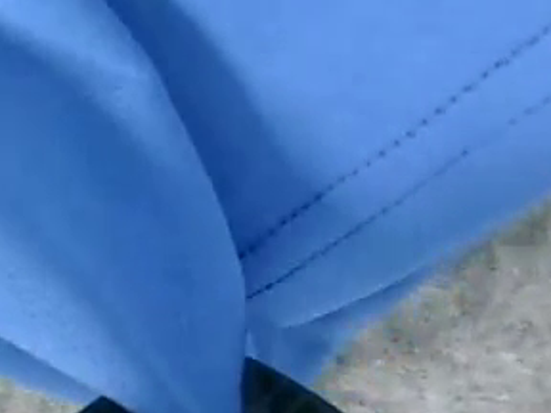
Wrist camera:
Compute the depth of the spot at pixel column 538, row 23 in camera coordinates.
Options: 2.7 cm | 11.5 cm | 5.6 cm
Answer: 11.5 cm
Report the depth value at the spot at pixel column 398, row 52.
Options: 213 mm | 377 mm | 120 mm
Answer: 120 mm
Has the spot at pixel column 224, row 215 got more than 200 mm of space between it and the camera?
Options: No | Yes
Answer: No
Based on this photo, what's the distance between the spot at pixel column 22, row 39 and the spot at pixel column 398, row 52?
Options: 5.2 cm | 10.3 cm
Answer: 5.2 cm
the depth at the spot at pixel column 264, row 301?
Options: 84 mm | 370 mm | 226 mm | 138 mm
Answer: 138 mm
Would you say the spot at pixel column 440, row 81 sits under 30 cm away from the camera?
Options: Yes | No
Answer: Yes
